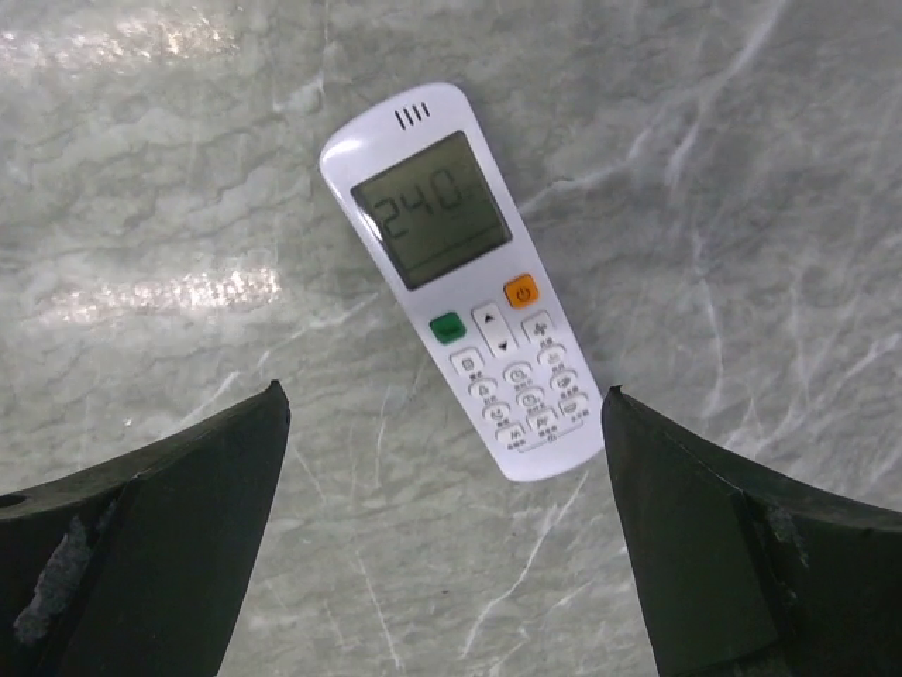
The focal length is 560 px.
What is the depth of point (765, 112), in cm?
18.4
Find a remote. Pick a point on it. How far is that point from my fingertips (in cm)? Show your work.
Where the fingertips would meet: at (441, 404), depth ≈ 14.9 cm
Remote: at (412, 172), depth ≈ 15.9 cm
Ahead = object depth - fingertip depth = 15.9 - 14.9 = 1.0 cm
Right of the fingertips ≈ -0.9 cm
Down from the fingertips ≈ -6.5 cm
Distance = √(ahead² + right² + down²) = √(1.0² + (-0.9)² + (-6.5)²) = 6.6 cm
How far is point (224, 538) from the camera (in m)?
0.112
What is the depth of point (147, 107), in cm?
16.1
